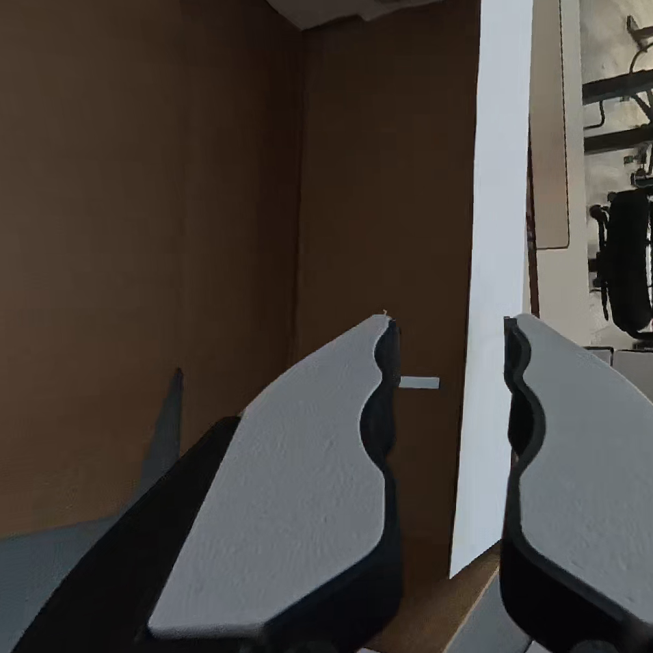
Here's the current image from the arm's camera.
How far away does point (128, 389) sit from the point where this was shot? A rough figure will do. 19cm
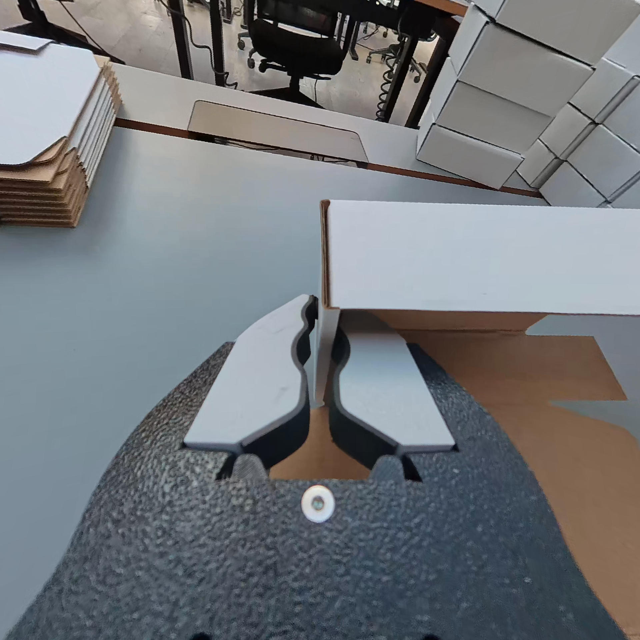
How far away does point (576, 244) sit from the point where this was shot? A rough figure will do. 10cm
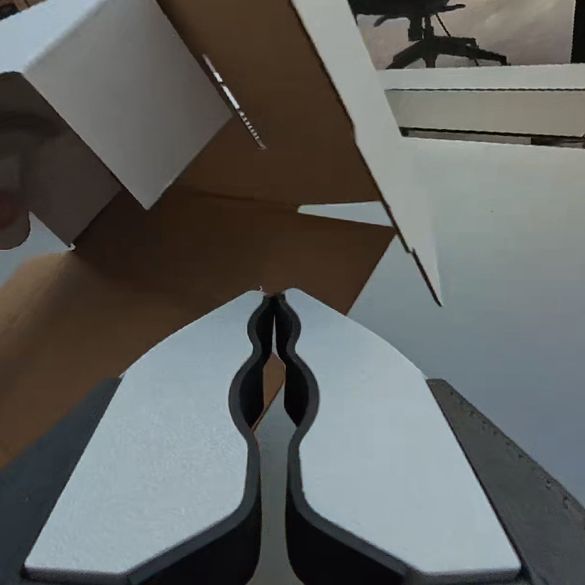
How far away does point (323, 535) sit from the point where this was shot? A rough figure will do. 7cm
